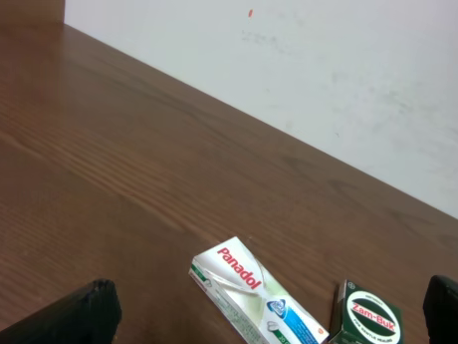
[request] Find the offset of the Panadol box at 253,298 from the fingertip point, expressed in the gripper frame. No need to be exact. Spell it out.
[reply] One centimetre to the left, then thirteen centimetres down, then twelve centimetres forward
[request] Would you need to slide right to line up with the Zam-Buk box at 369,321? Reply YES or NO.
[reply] YES
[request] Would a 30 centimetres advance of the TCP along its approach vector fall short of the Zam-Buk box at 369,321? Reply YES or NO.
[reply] NO
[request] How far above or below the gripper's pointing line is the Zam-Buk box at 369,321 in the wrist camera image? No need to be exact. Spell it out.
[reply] Seventeen centimetres down
